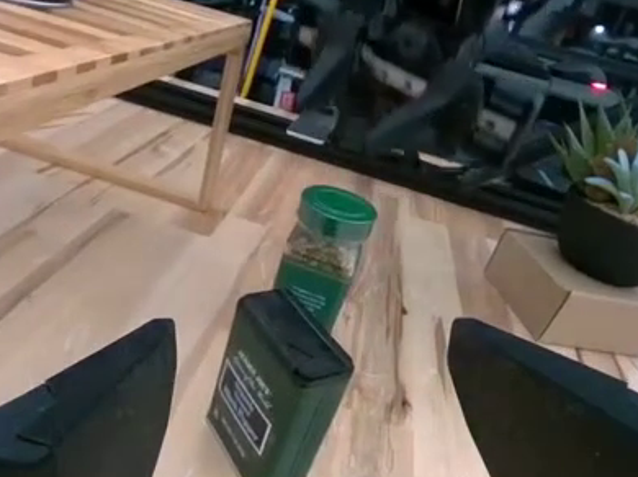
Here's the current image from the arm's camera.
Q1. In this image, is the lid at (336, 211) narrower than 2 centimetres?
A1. Nope

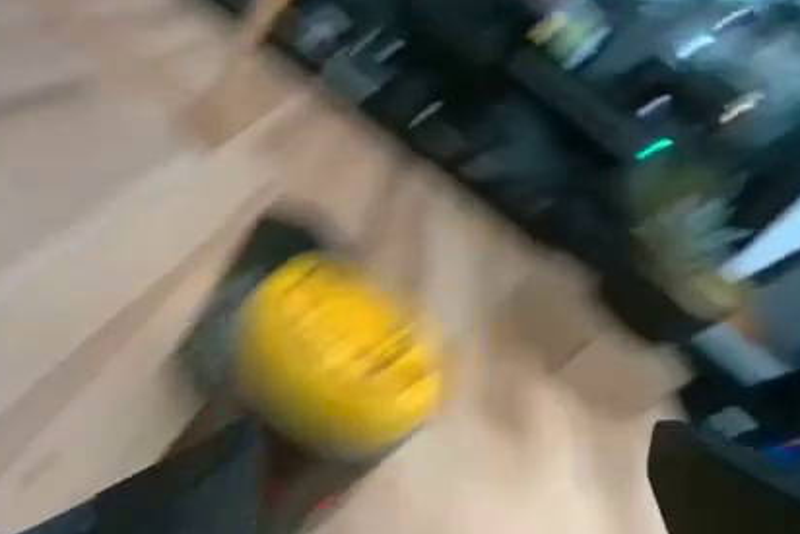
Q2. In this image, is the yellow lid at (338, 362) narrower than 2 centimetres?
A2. Nope

